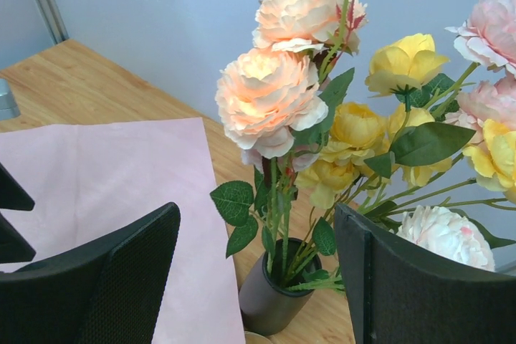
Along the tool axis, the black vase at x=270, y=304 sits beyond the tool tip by 3.9 centimetres.
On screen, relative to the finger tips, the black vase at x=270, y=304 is lower.
